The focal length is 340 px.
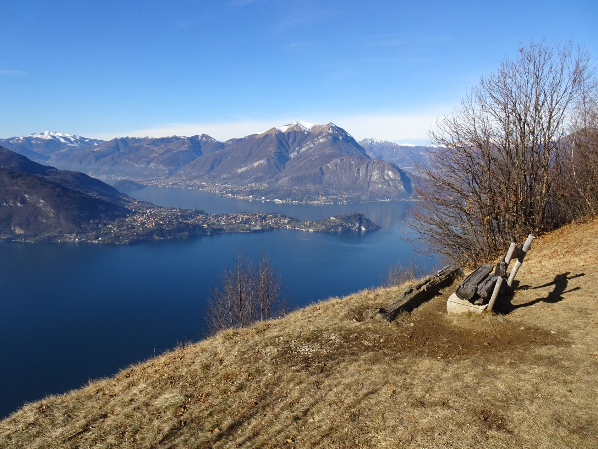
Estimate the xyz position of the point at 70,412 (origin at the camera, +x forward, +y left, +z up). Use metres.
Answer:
(6.88, 4.64, -3.82)

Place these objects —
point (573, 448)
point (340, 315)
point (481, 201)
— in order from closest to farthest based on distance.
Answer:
1. point (573, 448)
2. point (340, 315)
3. point (481, 201)

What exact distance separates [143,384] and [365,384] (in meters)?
4.93

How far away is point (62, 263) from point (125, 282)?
21.8 meters

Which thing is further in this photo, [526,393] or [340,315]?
[340,315]

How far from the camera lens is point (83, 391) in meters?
7.86

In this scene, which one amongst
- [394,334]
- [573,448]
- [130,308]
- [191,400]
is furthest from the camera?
[130,308]

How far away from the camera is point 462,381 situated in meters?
5.75

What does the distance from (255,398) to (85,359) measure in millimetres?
34639

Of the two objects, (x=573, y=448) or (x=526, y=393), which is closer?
(x=573, y=448)

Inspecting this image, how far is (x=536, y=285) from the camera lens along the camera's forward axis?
9898mm

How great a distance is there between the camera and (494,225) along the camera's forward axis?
14.8 meters

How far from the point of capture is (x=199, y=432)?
5578 millimetres

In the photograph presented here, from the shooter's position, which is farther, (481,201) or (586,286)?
(481,201)

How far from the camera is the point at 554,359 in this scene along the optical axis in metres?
6.22

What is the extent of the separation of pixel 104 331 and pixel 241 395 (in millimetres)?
39918

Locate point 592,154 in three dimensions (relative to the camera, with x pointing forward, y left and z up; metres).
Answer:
(15.07, -13.09, 3.11)

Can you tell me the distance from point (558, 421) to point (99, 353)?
39022mm

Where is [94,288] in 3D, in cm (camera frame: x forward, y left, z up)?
(5466, 3314, -1042)

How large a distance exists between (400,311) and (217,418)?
17.2 ft

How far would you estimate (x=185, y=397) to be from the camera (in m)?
6.68

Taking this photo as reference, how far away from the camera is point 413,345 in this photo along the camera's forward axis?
7.50m

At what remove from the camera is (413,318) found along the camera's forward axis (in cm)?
876
